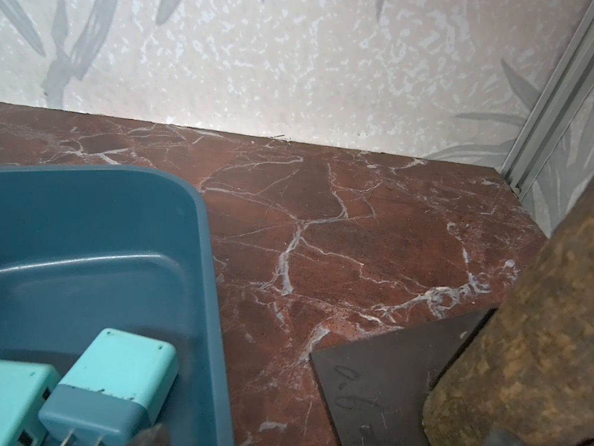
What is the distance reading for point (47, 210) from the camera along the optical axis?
0.721 ft

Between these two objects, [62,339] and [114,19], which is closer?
[62,339]

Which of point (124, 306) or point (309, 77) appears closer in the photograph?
point (124, 306)

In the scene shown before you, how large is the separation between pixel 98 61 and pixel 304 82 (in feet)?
0.772

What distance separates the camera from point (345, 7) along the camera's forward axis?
0.381 m

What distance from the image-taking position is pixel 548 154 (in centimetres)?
43.1

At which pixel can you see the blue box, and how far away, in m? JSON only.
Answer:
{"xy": [64, 221], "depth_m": 0.225}

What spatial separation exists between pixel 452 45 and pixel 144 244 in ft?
1.271

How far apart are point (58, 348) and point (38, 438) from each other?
0.164 feet

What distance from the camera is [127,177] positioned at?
22.1 centimetres

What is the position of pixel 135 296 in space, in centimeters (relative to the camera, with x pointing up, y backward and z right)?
(-4.5, -22.3, -10.4)

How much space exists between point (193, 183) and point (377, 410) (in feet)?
0.814

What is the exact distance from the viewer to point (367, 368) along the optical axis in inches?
7.90

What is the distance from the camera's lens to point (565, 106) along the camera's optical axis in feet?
1.319

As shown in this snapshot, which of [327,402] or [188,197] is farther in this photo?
[188,197]

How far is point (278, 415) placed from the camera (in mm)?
178

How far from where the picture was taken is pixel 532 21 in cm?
38.1

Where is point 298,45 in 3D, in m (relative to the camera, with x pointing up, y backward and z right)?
(0.187, -0.403, 0.004)
